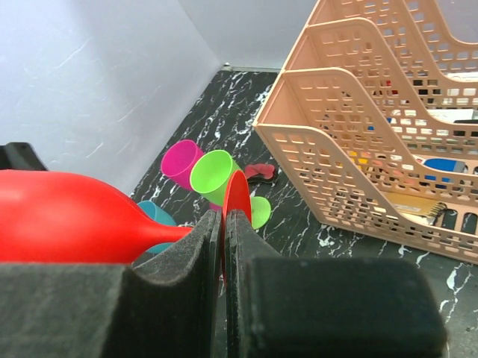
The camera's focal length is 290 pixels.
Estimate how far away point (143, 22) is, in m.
0.774
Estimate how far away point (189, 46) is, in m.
0.892
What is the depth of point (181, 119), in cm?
91.6
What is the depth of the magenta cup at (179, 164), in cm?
55.4
